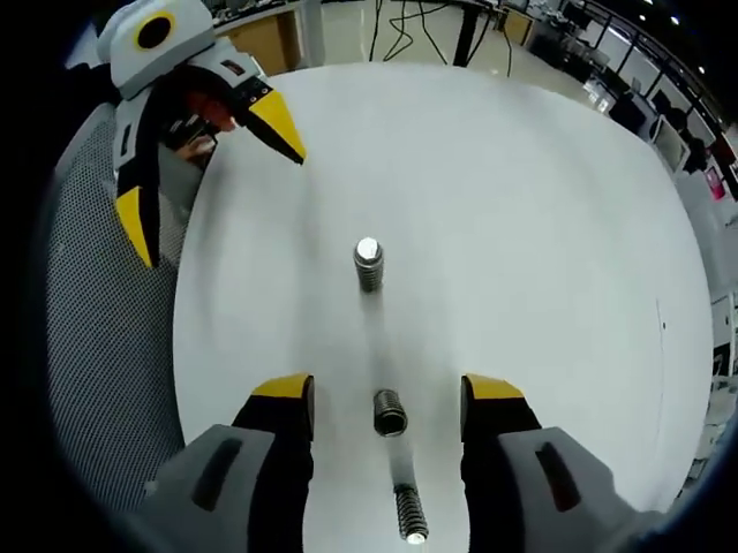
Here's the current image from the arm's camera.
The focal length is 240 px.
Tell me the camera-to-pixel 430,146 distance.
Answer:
223 millimeters
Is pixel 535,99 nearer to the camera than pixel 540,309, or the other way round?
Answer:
pixel 540,309
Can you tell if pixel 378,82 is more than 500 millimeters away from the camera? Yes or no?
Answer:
no
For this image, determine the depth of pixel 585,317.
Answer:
165 millimeters
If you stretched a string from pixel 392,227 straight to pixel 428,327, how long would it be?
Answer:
81 millimeters
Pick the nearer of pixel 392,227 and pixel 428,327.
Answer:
pixel 428,327
